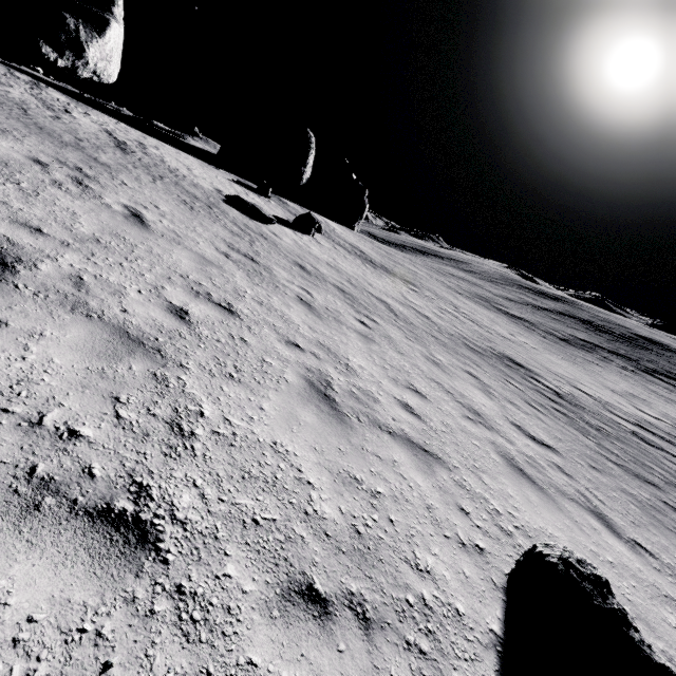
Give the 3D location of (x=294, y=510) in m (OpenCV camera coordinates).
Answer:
(-0.39, 1.54, 3.02)

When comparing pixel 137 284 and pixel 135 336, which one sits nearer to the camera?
pixel 135 336

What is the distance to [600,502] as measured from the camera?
22.7ft

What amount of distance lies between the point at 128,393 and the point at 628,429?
62.3 feet

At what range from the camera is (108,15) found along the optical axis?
4.88 meters

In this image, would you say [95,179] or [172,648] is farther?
[95,179]

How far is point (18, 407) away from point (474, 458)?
596 centimetres

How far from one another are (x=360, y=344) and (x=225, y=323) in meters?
3.55

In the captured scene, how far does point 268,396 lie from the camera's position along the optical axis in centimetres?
432

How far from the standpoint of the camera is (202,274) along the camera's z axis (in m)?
6.71

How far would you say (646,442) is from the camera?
14.1m

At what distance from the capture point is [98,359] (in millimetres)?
3350

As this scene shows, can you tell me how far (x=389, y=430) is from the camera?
5164mm

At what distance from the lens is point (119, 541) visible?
2135mm

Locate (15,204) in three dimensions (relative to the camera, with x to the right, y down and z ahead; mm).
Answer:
(-4949, -2049, 5184)

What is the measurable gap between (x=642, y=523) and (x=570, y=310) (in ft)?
187

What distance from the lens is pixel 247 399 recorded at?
4.04 metres

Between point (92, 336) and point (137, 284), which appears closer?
point (92, 336)

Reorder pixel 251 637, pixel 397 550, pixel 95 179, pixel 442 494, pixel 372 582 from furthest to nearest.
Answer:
pixel 95 179, pixel 442 494, pixel 397 550, pixel 372 582, pixel 251 637

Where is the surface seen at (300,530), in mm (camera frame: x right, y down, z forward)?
(-319, 1642, 2879)

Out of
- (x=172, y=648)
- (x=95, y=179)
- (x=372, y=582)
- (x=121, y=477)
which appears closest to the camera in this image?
(x=172, y=648)

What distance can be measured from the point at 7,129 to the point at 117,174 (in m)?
2.31

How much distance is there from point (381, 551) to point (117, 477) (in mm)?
2322
